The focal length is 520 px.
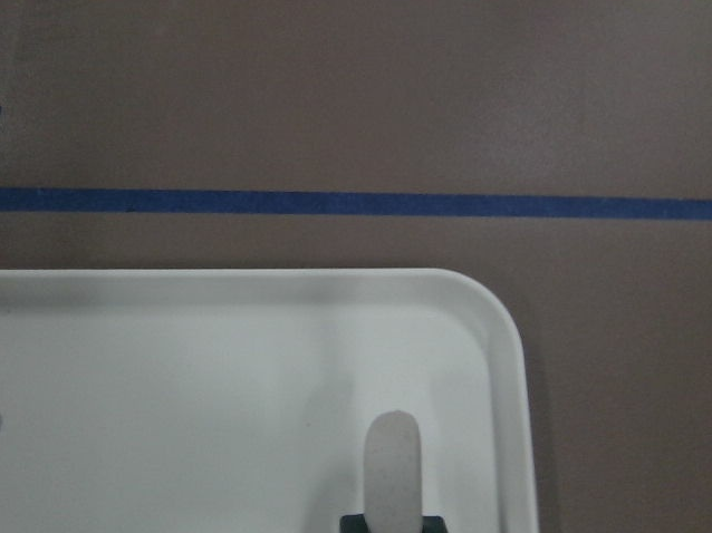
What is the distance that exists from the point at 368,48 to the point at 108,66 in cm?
11.3

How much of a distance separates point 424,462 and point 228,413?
73mm

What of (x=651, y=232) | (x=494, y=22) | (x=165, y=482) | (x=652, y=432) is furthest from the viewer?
(x=494, y=22)

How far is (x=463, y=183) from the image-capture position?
0.222 m

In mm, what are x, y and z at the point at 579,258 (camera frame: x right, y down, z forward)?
(93, -3, 217)

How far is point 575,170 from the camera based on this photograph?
9.00 inches

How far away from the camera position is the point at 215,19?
0.233 meters

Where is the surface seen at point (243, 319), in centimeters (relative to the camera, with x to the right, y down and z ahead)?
(-4.2, 2.0, 19.6)

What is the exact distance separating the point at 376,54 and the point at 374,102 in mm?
25

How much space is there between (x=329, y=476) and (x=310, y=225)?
0.095 metres

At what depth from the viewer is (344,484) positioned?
183 millimetres

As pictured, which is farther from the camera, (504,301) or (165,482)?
(504,301)

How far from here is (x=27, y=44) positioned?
221 mm

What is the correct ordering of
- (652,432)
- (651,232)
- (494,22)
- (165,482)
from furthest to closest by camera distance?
(494,22) → (651,232) → (652,432) → (165,482)

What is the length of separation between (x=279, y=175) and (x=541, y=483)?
0.512 ft

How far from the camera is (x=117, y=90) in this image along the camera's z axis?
219 mm

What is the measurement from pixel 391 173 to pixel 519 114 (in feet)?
0.220

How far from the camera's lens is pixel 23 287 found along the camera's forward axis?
186mm

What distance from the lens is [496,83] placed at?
0.238 metres

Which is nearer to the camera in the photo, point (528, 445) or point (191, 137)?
point (528, 445)

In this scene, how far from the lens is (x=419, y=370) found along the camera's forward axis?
0.643 ft

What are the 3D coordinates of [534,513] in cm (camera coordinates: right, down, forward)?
(6.1, 8.5, 17.8)

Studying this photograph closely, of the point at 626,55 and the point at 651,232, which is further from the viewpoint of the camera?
the point at 626,55
